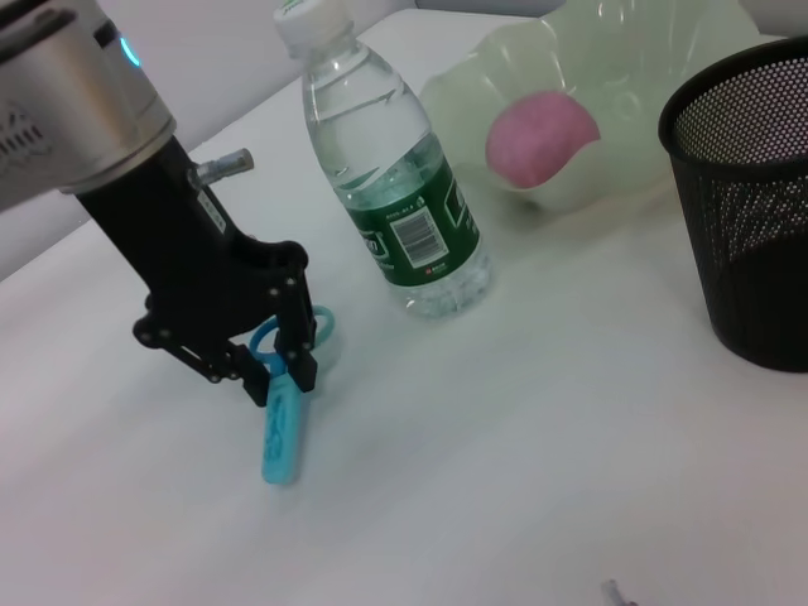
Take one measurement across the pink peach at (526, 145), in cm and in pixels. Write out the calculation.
Physical size ≈ 5.9 cm
Edges: (496, 171), (577, 103)
Size in pixels = √((577 − 496)² + (171 − 103)²) = 106 px
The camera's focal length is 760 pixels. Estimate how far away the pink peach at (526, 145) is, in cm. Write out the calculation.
Distance from the camera = focal length × physical size / size in pixels = 760 × 5.9 / 106 = 42.3 cm
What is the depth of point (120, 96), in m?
0.286
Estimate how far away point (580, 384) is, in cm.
35.0
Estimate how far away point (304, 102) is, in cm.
36.7
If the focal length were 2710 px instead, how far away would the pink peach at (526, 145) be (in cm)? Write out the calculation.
Distance from the camera = focal length × physical size / size in pixels = 2710 × 5.9 / 106 = 150.8 cm
